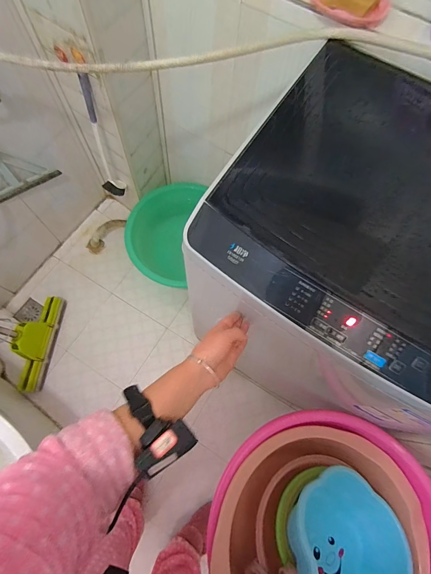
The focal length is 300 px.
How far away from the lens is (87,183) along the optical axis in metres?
1.34

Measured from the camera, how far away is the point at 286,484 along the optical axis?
703mm

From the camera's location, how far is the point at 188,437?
35.8 centimetres

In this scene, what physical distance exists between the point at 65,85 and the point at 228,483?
49.37 inches

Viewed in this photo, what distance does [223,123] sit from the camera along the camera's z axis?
1000mm

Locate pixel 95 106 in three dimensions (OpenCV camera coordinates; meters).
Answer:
(-0.373, -0.560, 0.936)

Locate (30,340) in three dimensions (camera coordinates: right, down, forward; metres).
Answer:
(-0.686, 0.199, 1.124)

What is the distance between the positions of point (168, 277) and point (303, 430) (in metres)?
0.76

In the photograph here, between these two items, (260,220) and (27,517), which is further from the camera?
(260,220)

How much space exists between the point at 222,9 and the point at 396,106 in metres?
0.46

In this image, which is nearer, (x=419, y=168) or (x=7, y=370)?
(x=419, y=168)

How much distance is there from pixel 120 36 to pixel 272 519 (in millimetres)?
1244

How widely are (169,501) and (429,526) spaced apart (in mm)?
793

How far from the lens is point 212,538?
0.59 m

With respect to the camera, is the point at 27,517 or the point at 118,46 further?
the point at 118,46

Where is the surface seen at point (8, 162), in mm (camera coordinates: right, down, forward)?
(-657, -394, 958)

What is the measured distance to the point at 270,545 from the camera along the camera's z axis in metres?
0.64

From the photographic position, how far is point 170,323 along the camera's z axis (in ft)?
4.31

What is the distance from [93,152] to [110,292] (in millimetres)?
589

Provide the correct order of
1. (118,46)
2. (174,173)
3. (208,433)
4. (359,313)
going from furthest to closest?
(174,173), (208,433), (118,46), (359,313)

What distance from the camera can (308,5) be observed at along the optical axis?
25.20 inches

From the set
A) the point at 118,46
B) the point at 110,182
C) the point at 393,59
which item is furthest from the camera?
the point at 110,182

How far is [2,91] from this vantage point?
86.1 centimetres
